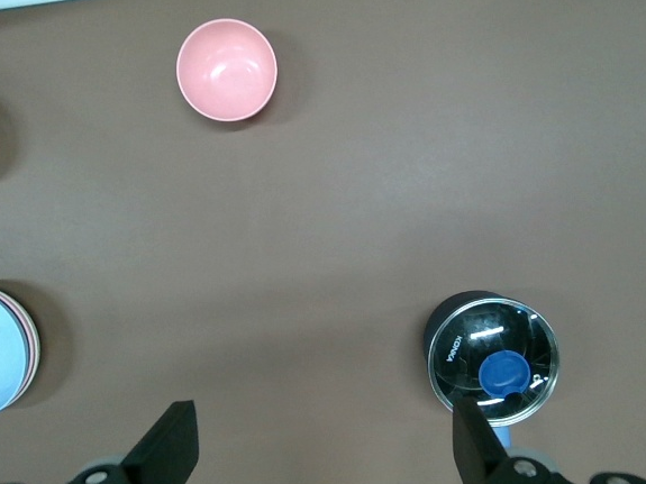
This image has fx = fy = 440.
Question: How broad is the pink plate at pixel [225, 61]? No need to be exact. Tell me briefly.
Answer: About 0.14 m, judging by the image.

